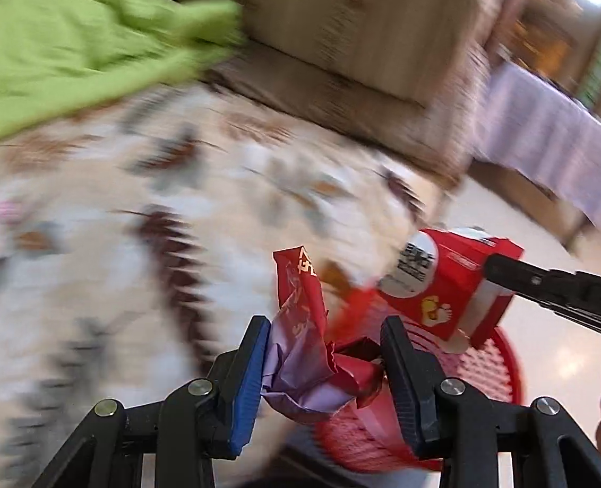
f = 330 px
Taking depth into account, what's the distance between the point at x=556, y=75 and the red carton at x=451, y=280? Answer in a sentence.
The distance of the point at x=556, y=75 from the red carton at x=451, y=280 is about 3840 mm.

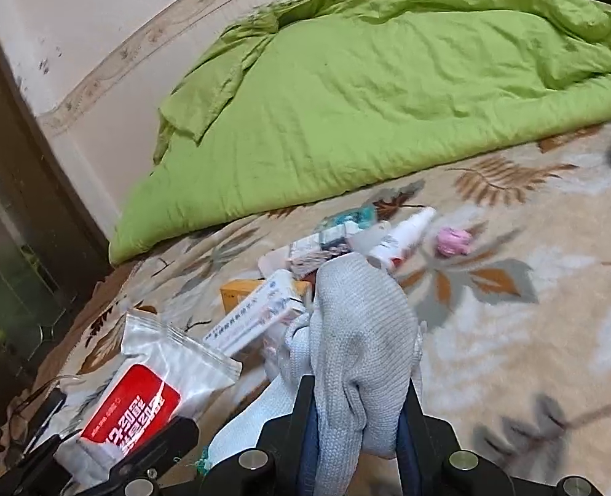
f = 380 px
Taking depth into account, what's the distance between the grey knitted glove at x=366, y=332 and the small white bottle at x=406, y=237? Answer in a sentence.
The distance of the grey knitted glove at x=366, y=332 from the small white bottle at x=406, y=237 is about 273 mm.

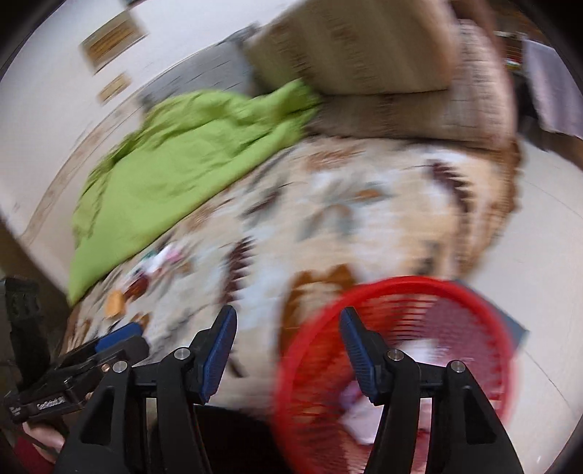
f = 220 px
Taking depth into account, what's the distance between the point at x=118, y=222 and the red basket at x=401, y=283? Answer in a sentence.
The distance of the point at x=118, y=222 from the red basket at x=401, y=283 is about 858 mm.

